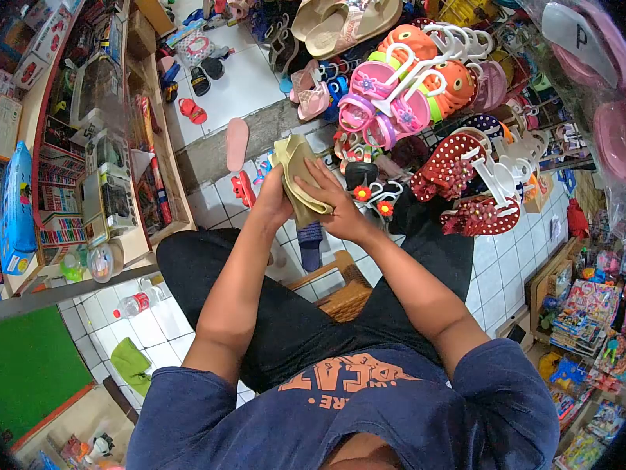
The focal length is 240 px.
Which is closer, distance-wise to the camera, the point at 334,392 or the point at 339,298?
the point at 334,392

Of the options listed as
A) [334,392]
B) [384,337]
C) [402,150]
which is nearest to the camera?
[334,392]

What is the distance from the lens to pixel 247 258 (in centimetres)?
39.4

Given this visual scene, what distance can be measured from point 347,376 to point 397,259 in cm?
21.7

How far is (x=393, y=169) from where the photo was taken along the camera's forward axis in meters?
0.590

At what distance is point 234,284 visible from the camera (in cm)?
37.6

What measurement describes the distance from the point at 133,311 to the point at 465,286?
3.777ft

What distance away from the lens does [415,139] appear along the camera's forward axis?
0.588m

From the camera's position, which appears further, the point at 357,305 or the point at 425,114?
the point at 357,305

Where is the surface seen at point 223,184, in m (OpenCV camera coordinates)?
(-0.380, -0.215, 0.952)

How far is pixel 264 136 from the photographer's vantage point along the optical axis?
96.0 centimetres

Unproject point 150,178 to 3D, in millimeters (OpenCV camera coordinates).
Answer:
(-499, -171, 603)

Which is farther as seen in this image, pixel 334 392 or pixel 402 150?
pixel 402 150

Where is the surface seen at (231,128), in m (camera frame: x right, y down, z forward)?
(-0.336, -0.437, 0.881)

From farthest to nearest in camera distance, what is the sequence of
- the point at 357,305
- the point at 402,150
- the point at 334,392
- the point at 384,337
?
the point at 402,150
the point at 357,305
the point at 384,337
the point at 334,392

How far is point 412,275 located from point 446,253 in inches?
4.06

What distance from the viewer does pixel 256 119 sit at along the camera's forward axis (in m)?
0.927

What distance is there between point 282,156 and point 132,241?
40.0 centimetres

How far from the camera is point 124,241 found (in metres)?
0.440

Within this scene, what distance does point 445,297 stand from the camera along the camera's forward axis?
35.3 cm

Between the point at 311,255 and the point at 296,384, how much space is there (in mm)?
741

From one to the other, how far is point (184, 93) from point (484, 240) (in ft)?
5.641

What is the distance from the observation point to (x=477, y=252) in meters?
1.048
